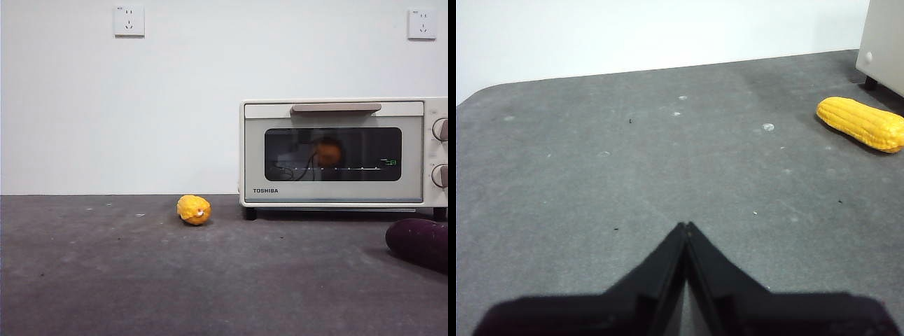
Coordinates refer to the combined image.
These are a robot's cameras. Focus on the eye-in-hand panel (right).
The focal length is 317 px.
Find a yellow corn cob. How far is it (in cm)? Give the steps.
Location: (861, 124)
Opposite edges: (855, 139), (867, 106)
Apparent span = sqrt((867 - 855)^2 + (139 - 106)^2) = 35 px
True span ≈ 4.3 cm
Distance from the camera = focal length * true span / apparent span = 317 * 4.3 / 35 = 38.9 cm
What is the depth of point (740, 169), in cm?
36.7
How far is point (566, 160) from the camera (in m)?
0.413
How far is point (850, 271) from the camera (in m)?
0.242
